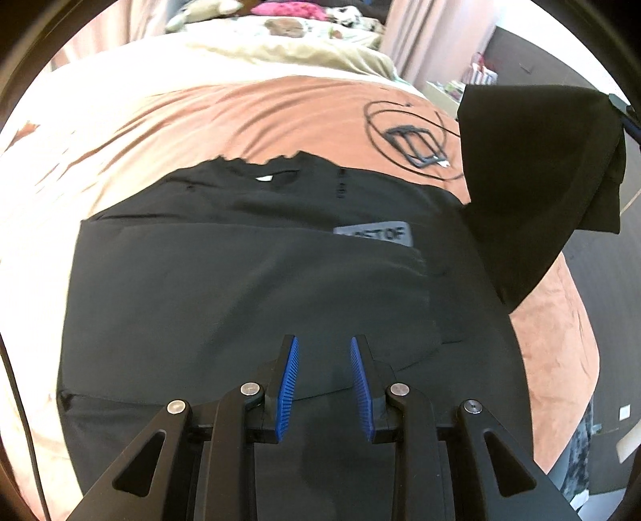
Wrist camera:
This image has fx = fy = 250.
> I want to know how far the orange bedspread @ (224, 116) is from the camera. Answer in inches. A rough figure will do.
14 inches
> I want to know how far point (380, 178) is from the camera. Answer in inches. A rough figure will do.
14 inches
> I want to know how far the black T-shirt @ (248, 289) is from the camera. Answer in inches. A rough figure will do.
9 inches
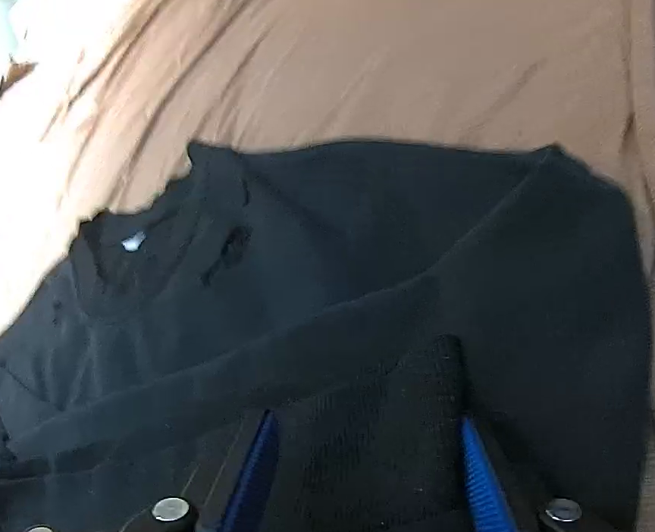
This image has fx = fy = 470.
> I want to know how far point (358, 279) is from the camera. Answer in inches. A rough figure will do.
8 inches
> I want to know how far point (431, 148) is from the camera. Answer in inches. A rough figure will do.
8 inches
> I want to know how far the sweater @ (371, 261) is from the camera. Answer in inches. A rough figure will do.
8 inches
